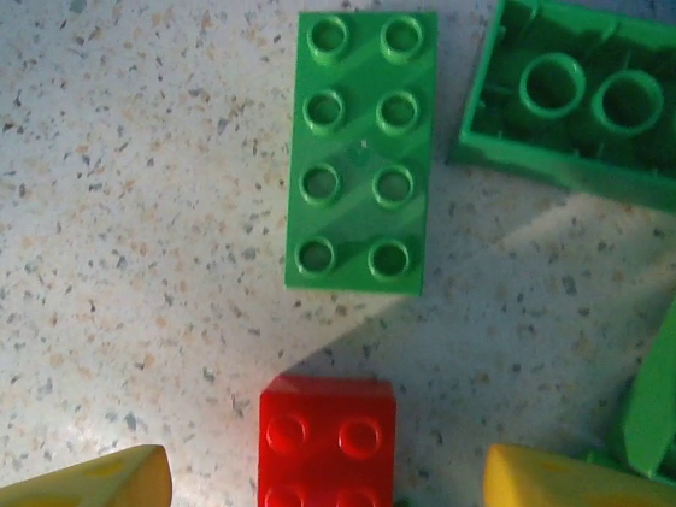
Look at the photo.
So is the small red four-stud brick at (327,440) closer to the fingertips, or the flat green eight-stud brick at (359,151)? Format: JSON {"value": "small red four-stud brick"}
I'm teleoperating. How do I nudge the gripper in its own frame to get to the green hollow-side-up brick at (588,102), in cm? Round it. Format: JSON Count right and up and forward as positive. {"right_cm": 6, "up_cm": 6, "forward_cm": 4}
